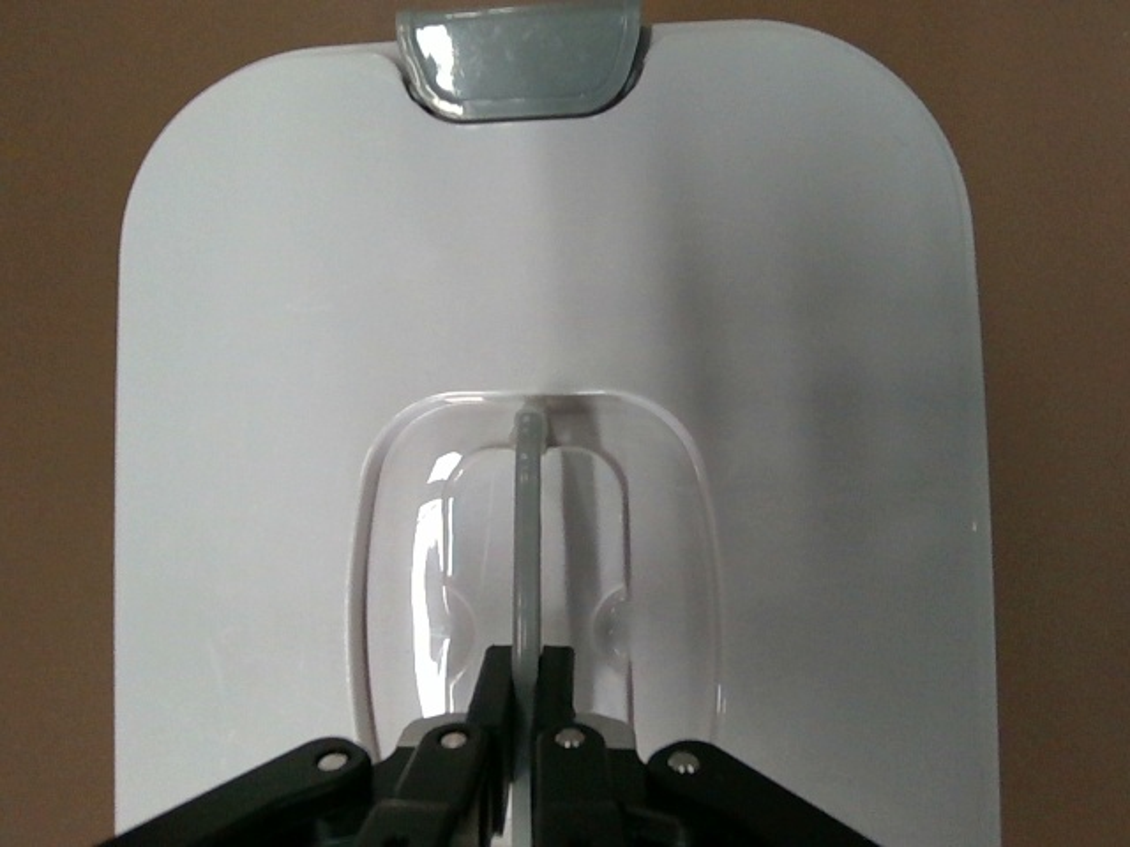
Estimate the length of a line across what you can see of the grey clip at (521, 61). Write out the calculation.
Physical size ≈ 8.1 cm
Edges: (406, 68), (634, 55)
Size in the image = √((634 - 406)² + (68 - 55)²) = 228 px
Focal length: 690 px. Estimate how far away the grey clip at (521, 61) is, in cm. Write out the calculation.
Distance = focal length × physical size / size in the image = 690 × 8.1 / 228 = 24.5 cm
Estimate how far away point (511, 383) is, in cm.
25.0
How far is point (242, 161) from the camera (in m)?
0.267
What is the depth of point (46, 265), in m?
0.341
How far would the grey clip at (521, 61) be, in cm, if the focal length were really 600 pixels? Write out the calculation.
Distance = focal length × physical size / size in the image = 600 × 8.1 / 228 = 21.3 cm
